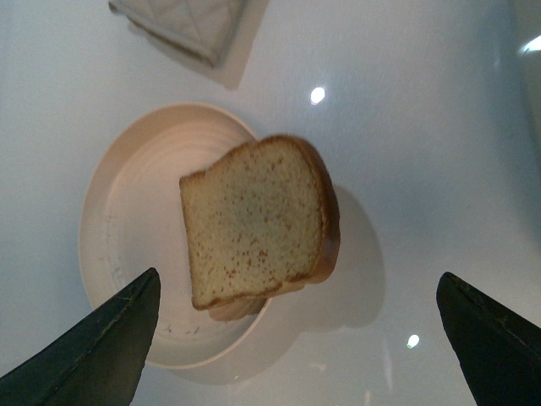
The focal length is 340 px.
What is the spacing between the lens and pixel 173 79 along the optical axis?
1.134ft

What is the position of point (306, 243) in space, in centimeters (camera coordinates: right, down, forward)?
(2.1, 2.1, 19.7)

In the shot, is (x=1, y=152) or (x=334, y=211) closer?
(x=334, y=211)

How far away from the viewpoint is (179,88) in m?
0.341

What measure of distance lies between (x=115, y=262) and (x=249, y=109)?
197 mm

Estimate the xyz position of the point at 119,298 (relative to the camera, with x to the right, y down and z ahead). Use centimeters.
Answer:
(-3.8, 2.3, 8.4)

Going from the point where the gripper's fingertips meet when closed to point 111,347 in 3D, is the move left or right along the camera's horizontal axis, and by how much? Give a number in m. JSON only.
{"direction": "left", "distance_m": 0.043}

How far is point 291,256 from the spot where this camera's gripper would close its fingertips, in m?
0.104

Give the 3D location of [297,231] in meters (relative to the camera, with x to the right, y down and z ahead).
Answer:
(0.016, 0.015, 0.203)

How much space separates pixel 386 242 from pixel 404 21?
0.558ft

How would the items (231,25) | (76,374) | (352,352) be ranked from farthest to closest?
1. (231,25)
2. (352,352)
3. (76,374)

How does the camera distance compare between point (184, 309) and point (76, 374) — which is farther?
point (184, 309)

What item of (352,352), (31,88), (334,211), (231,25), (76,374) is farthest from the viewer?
(31,88)

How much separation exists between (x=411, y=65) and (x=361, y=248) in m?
0.142

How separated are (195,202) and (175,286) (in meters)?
0.084

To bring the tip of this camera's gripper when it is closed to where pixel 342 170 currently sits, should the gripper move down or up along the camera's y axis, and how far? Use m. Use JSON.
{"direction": "up", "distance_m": 0.051}

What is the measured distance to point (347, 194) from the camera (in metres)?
0.258

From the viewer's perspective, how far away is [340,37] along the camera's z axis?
27.7cm

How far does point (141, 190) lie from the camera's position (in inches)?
12.94

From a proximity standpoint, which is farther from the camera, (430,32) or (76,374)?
(430,32)

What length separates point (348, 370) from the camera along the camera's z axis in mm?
241

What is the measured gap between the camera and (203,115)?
0.291 metres

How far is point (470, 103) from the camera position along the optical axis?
0.231m

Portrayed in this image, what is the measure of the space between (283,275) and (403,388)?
0.382 feet

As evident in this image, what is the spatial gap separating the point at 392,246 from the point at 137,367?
196 mm

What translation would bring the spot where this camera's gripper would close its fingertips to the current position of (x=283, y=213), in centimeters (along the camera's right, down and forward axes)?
(0.0, -1.8, 11.1)

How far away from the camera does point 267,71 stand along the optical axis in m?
0.301
